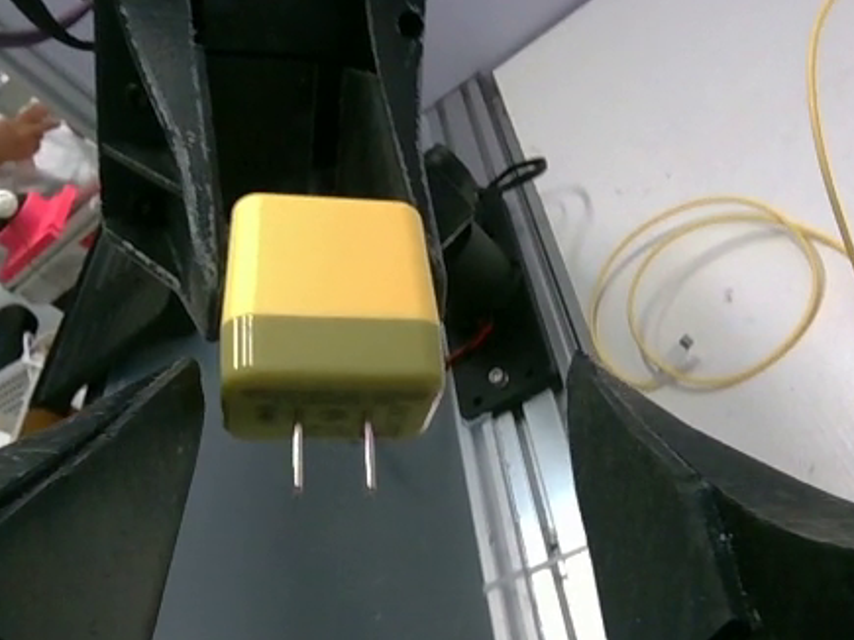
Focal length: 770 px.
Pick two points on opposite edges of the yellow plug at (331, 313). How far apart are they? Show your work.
Actual size ≈ 4.7 cm
Edges: (331, 199), (331, 436)
Size in the image = 436 - 199 = 237 px
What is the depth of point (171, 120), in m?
0.168
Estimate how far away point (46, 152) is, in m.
1.389
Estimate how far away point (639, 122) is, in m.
0.576
